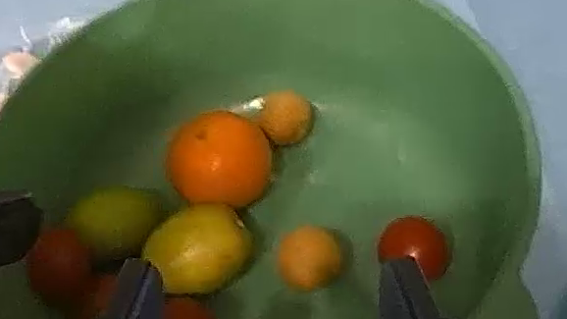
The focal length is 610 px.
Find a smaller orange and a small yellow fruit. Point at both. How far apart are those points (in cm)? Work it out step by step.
Smaller orange: pixel (221, 155), depth ≈ 25.5 cm
Small yellow fruit: pixel (308, 252), depth ≈ 23.2 cm
Difference in the image plane ≈ 5.1 cm
Depth difference = 25.5 − 23.2 = 2.3 cm
Total distance = √(difference in the image plane² + depth difference²) = √(5.1² + 2.3²) = 5.6 cm
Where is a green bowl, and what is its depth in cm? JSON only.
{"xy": [423, 120], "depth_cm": 26.1}
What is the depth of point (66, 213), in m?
0.26
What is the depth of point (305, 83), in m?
0.29
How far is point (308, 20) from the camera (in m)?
0.28
